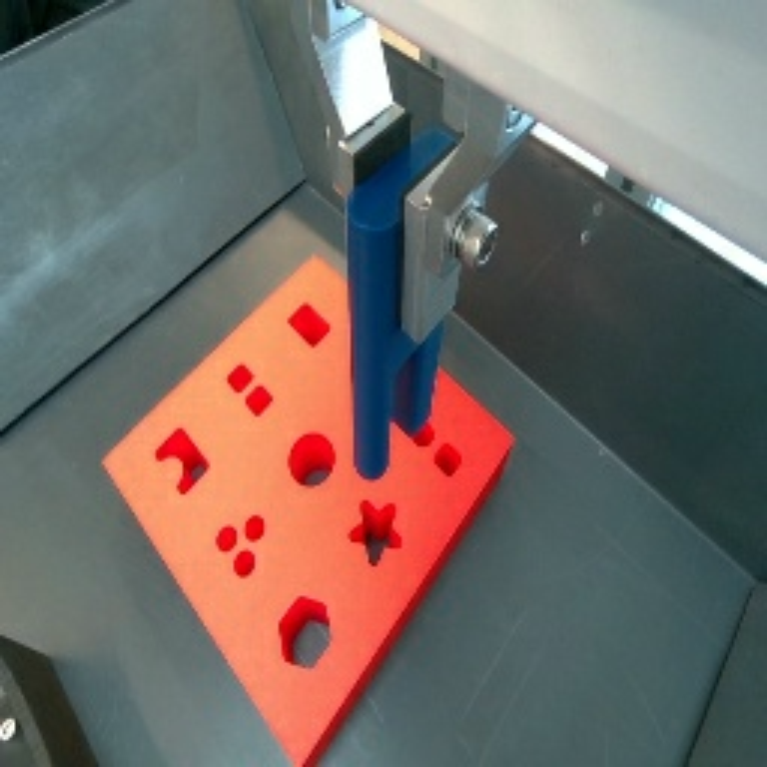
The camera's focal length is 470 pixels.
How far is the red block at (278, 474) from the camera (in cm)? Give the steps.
True size ≈ 23.1 cm
Edges: (183, 379), (412, 608)
Size in pixels = √((412 - 183)² + (608 - 379)²) = 324 px
Distance = focal length · true size / size in pixels = 470 · 23.1 / 324 = 33.5 cm
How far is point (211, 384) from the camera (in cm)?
38.9
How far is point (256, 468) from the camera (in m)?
0.36
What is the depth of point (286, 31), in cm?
50.6
